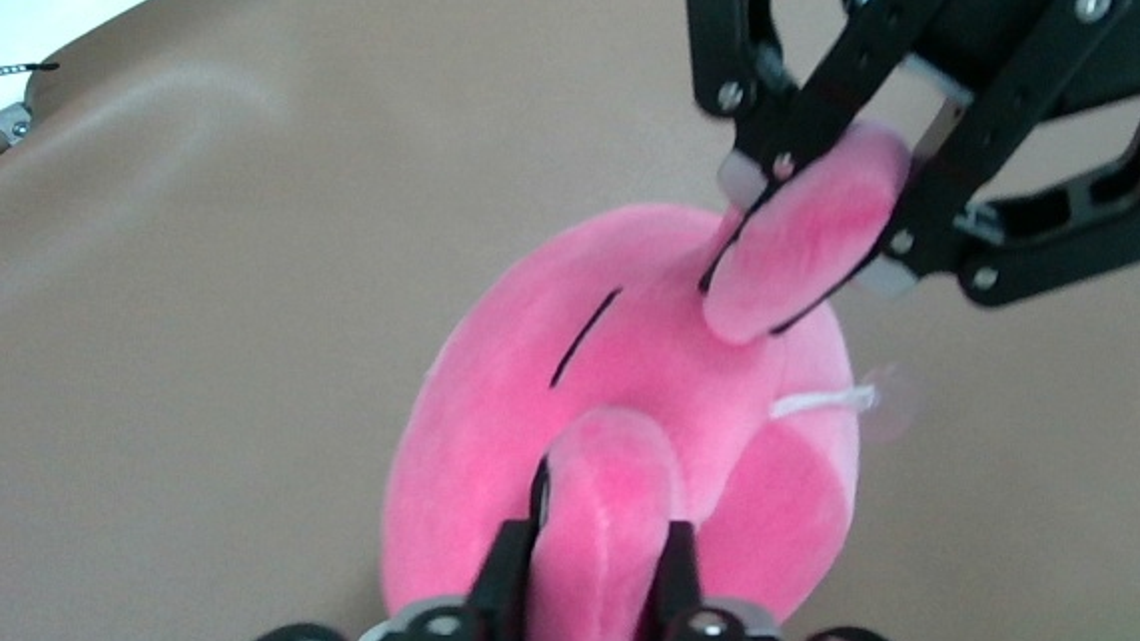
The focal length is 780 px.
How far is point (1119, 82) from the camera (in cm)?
12.8
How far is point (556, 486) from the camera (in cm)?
14.9
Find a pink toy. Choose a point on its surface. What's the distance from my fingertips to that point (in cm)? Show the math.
Where the fingertips would meet: at (595, 600), depth ≈ 16.4 cm
Pink toy: at (659, 390), depth ≈ 17.6 cm
Forward = object depth − fingertip depth = 17.6 − 16.4 = 1.2 cm
Right of the fingertips ≈ 1.4 cm
Down from the fingertips ≈ -4.4 cm
Total distance = √(forward² + right² + down²) = √(1.2² + 1.4² + (-4.4)²) = 4.8 cm
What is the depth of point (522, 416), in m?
0.184
